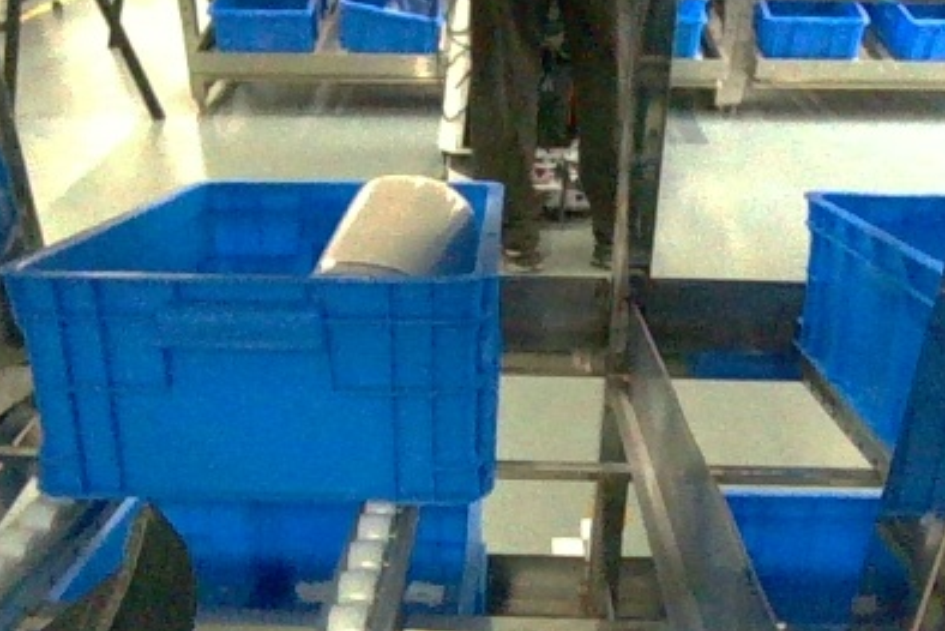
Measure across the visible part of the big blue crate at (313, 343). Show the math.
Real size ≈ 30.9 cm
Opposite edges: (27, 343), (500, 343)
Apparent size = 500 - 27 = 473 px
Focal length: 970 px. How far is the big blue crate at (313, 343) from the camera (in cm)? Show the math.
Depth = focal length * real size / apparent size = 970 * 30.9 / 473 = 63.4 cm
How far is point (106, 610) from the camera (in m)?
0.082
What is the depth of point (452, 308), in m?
0.613
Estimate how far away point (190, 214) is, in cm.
95.8
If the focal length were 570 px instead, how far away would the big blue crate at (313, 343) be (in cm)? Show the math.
Depth = focal length * real size / apparent size = 570 * 30.9 / 473 = 37.2 cm
